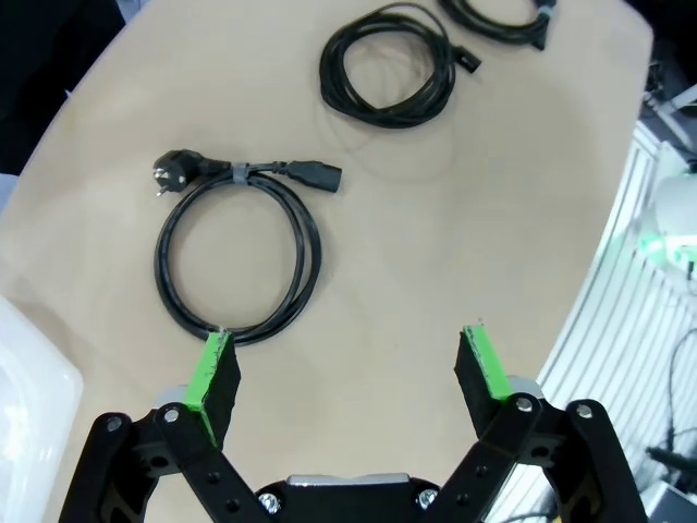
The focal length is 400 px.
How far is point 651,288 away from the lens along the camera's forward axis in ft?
1.71

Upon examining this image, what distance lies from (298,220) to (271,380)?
14.5 cm

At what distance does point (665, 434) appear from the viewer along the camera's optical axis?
504mm

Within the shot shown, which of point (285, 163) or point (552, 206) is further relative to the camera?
point (552, 206)

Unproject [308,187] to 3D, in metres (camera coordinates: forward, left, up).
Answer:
(0.352, 0.036, 0.073)

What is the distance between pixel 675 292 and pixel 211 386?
0.74 metres

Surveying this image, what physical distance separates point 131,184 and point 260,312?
7.18 inches

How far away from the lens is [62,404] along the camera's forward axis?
0.31 meters

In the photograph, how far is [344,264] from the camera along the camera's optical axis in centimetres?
34.9

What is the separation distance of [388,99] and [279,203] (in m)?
0.15

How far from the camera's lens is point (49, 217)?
1.096ft

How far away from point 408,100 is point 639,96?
1.129 feet

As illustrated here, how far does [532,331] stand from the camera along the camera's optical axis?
354 mm

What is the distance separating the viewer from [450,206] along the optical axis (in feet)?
1.18

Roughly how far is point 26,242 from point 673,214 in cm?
89.8

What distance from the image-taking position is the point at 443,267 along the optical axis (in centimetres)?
35.4

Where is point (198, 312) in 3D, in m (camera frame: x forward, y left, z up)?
(0.337, 0.135, -0.040)

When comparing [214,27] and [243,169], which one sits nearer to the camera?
[243,169]

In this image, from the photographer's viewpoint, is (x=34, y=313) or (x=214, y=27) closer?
(x=34, y=313)

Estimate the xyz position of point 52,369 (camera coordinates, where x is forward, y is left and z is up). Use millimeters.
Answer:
(310, 298, -103)

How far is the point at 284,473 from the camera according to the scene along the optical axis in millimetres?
330
